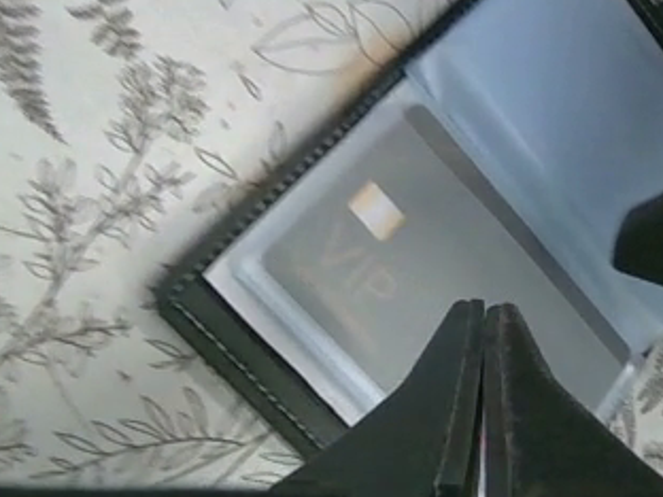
pixel column 256, row 483 camera depth: 196 mm
distant one of pixel column 562, row 71, pixel column 576, row 432: pixel column 562, row 71
camera range to pixel column 230, row 45: 204 mm
viewer distance to pixel column 317, row 24: 213 mm
point-to-point distance pixel column 256, row 483–pixel column 576, row 432: 118 mm
straight-line distance pixel column 202, row 362 to pixel column 126, row 321: 17 mm
